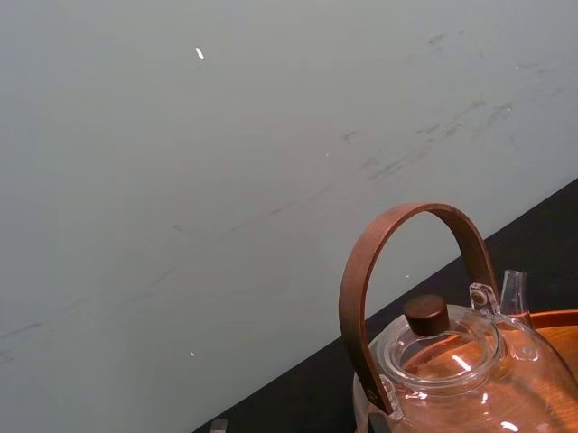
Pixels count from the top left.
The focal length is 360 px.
pixel <206, 345> depth estimate - 41.6 centimeters
pale wall (x, y) - <227, 135>
